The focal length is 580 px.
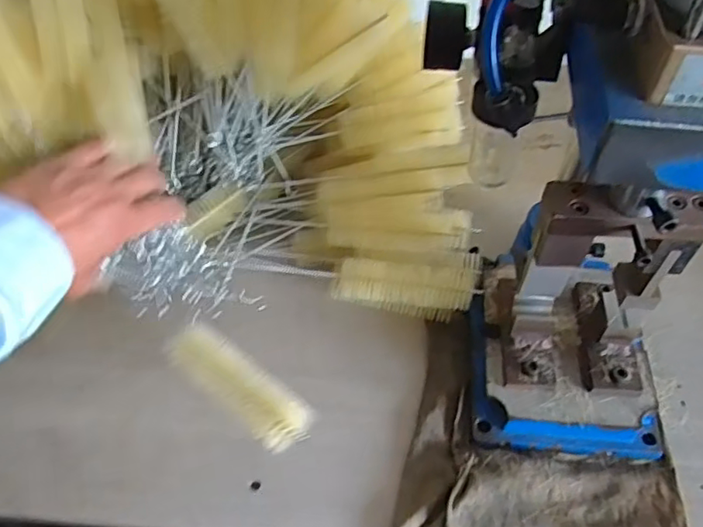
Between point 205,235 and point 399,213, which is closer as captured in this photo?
point 399,213

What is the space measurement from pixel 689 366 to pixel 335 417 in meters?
0.312

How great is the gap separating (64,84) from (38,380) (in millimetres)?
246

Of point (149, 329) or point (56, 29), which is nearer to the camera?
point (56, 29)

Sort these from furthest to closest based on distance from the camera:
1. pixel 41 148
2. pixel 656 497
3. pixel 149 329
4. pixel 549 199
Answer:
pixel 149 329, pixel 41 148, pixel 656 497, pixel 549 199

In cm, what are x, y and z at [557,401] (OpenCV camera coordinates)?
(16.0, 10.7, 44.0)

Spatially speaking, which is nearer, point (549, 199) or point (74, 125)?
point (549, 199)

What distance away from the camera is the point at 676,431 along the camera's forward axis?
45.8 centimetres

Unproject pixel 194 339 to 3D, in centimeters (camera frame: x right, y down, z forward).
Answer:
(-11.1, 5.4, 42.4)

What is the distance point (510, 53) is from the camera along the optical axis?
0.309 metres

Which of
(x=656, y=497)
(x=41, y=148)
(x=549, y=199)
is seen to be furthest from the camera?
(x=41, y=148)

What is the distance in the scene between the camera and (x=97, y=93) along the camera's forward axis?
465 millimetres

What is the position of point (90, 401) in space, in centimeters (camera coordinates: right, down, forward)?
(-21.7, 11.6, 50.0)

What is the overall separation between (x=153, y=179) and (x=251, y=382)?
198 millimetres

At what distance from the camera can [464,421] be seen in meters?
0.461

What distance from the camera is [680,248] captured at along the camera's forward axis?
0.351 meters

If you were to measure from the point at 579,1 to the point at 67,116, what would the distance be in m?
0.391

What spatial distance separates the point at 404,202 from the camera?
506 millimetres

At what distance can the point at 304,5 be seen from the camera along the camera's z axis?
1.565 ft

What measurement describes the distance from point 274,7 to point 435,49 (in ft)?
0.532

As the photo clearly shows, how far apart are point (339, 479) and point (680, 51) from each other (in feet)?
1.194

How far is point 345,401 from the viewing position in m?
0.484

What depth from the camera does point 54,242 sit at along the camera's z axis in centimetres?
40.1
